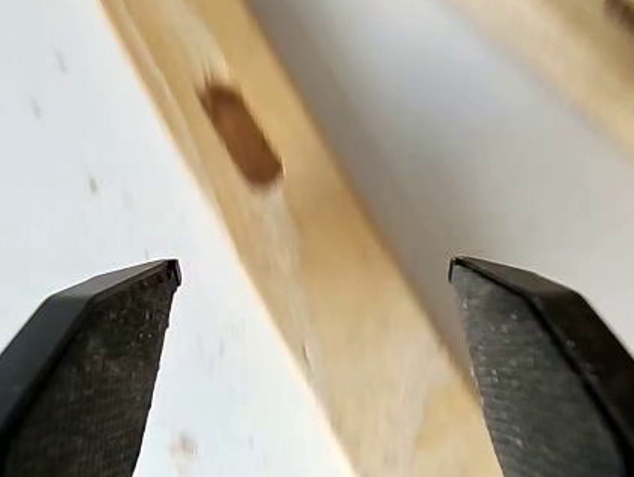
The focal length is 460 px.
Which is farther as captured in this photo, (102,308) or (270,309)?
(270,309)

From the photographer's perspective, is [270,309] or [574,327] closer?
[574,327]

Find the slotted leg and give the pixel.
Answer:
(256, 174)

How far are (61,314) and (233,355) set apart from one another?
66mm

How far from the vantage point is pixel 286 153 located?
0.428 feet

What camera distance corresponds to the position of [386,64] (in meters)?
0.149

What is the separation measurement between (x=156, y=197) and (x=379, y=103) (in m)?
0.075

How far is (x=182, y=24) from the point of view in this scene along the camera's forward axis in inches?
5.53

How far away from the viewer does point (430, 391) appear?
11.7 centimetres

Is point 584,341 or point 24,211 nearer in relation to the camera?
point 584,341

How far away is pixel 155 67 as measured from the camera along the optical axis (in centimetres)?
13.8

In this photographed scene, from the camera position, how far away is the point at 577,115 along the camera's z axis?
15.0 centimetres

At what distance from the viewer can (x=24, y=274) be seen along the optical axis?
135mm

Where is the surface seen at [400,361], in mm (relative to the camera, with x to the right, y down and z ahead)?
(21, 31, 118)

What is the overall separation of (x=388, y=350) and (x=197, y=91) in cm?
9.2

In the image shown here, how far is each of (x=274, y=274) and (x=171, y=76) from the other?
6.8cm

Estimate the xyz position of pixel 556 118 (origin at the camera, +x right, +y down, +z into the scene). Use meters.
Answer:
(0.075, -0.038, 0.149)

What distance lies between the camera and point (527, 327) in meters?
0.071
